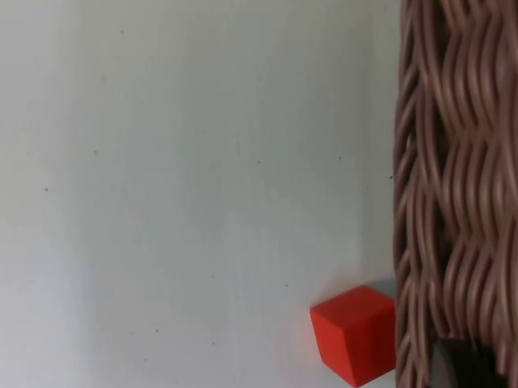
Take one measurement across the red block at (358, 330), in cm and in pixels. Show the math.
Physical size: about 4.2 cm
Edges: (349, 288), (370, 381)
Apparent size = sqrt((370 - 349)^2 + (381 - 288)^2) = 95 px
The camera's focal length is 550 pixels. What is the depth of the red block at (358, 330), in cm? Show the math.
Depth = focal length * physical size / apparent size = 550 * 4.2 / 95 = 24.3 cm
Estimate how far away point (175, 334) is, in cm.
22.7
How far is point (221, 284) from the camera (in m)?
0.23
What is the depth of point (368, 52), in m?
0.24
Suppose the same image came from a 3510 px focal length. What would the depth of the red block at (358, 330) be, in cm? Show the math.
Depth = focal length * physical size / apparent size = 3510 * 4.2 / 95 = 155.2 cm
